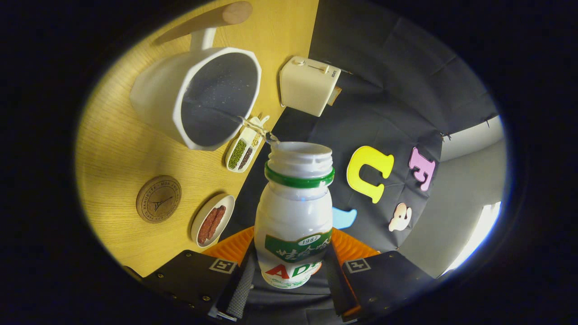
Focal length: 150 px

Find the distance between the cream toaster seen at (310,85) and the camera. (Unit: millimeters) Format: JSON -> {"result_mm": 367}
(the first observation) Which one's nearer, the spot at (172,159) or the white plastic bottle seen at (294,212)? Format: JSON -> {"result": "white plastic bottle seen at (294,212)"}
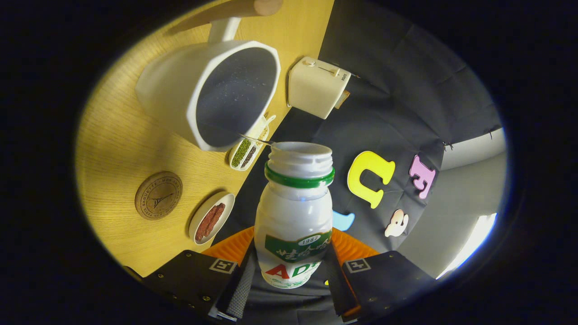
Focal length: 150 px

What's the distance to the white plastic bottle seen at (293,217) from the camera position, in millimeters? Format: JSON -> {"result_mm": 82}
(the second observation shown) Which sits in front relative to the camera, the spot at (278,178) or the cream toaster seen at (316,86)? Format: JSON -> {"result": "spot at (278,178)"}
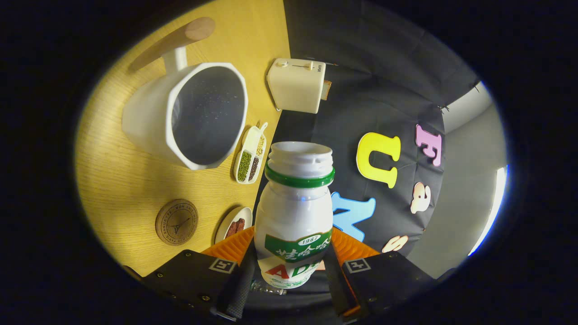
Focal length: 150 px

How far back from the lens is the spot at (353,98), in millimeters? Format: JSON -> {"result_mm": 762}
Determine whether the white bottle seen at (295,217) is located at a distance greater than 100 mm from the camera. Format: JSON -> {"result": false}
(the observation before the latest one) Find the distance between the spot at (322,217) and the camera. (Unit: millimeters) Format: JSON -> {"result_mm": 88}
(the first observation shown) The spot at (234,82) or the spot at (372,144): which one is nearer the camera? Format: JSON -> {"result": "spot at (234,82)"}
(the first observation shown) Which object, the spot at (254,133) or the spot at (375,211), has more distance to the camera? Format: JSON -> {"result": "spot at (375,211)"}
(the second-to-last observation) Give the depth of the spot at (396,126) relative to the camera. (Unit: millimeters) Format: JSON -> {"result_mm": 812}
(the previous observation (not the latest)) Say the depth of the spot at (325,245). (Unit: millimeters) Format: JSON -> {"result_mm": 95}
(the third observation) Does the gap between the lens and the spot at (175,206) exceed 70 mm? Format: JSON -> {"result": true}
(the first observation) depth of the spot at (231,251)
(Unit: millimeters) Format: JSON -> {"result_mm": 87}
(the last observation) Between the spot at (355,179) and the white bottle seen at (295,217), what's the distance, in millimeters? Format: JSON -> {"result_mm": 731}
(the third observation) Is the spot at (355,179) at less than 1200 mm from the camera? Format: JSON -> {"result": true}
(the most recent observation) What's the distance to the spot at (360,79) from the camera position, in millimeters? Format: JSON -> {"result_mm": 768}
